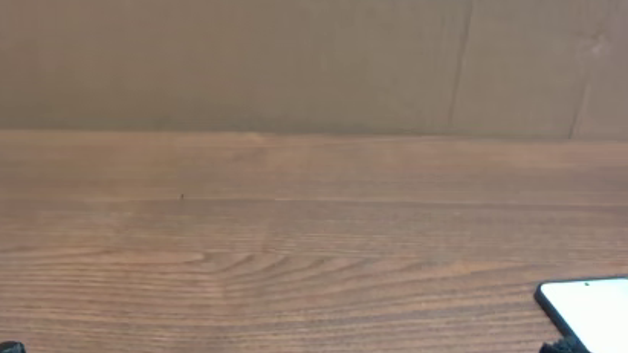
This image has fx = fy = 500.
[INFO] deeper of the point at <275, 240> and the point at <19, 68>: The point at <19, 68>.
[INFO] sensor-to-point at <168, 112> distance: 24.5 inches.
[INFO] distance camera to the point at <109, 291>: 14.0 inches.
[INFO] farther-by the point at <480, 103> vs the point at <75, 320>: 11.0 inches.
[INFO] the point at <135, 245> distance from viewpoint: 16.0 inches.
